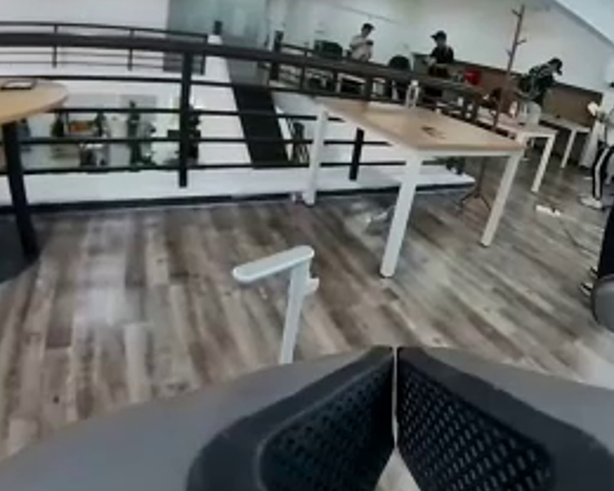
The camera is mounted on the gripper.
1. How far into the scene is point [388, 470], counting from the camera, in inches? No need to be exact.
Approximately 40 in.
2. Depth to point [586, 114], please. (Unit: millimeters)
I'd say 4326 mm.
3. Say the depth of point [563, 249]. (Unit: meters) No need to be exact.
Roughly 2.28 m.
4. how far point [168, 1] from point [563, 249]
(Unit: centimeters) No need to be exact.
Close to 692 cm.
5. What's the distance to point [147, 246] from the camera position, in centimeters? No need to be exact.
Looks like 184 cm.
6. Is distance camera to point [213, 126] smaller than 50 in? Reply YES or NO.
NO.
